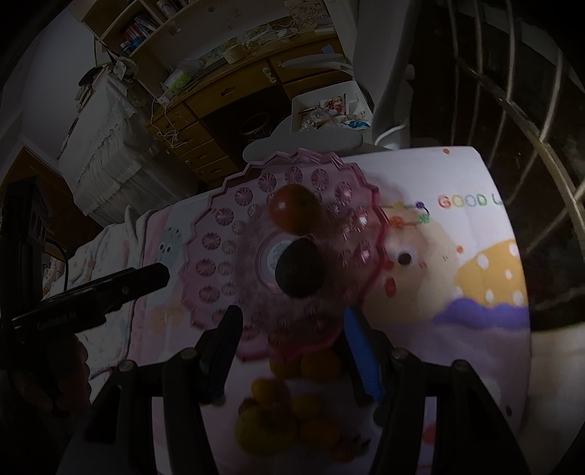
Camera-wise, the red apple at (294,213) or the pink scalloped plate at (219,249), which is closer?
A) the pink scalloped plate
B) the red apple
B)
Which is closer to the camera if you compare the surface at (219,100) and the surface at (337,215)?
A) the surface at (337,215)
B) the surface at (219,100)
A)
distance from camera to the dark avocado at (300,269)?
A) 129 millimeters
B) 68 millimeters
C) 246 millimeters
C)
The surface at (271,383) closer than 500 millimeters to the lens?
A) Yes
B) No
A)
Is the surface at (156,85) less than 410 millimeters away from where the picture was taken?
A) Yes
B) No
B)
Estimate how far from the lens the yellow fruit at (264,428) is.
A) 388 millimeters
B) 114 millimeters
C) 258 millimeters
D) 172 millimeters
D)
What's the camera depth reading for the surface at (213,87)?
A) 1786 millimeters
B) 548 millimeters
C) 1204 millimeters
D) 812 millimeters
D)
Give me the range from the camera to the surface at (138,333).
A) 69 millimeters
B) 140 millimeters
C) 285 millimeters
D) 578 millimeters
D)
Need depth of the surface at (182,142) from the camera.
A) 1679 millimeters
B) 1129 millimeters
B)
